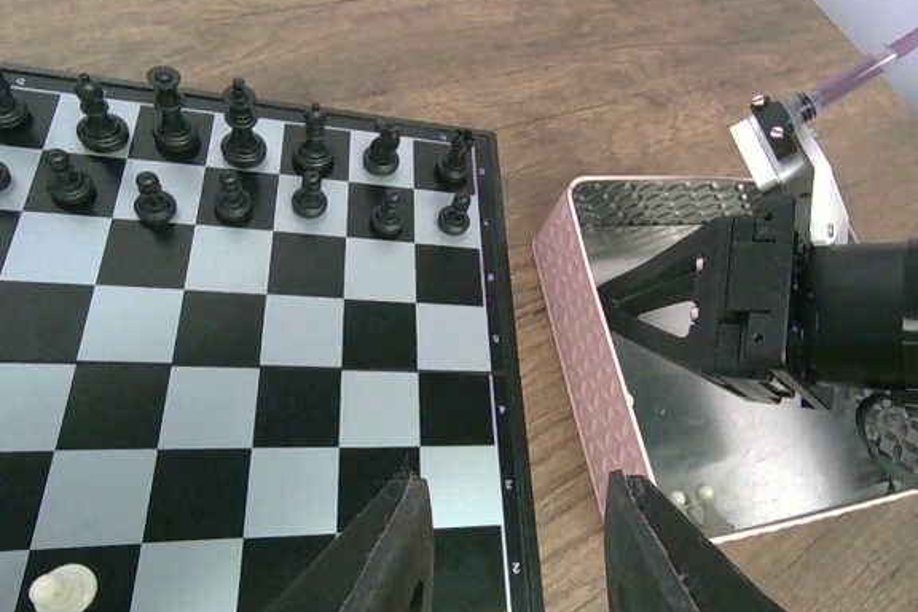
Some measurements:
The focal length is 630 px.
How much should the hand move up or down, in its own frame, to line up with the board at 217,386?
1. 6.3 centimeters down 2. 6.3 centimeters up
1
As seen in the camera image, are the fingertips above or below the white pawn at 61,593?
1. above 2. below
1
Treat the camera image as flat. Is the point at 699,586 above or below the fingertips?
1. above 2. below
2
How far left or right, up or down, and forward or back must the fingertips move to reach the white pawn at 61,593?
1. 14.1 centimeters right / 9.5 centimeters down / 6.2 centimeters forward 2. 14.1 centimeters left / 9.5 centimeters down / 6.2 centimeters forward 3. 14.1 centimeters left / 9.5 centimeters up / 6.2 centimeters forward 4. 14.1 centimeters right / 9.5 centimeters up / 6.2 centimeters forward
2
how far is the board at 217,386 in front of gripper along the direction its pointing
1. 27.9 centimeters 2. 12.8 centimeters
2
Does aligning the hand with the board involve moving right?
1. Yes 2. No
2
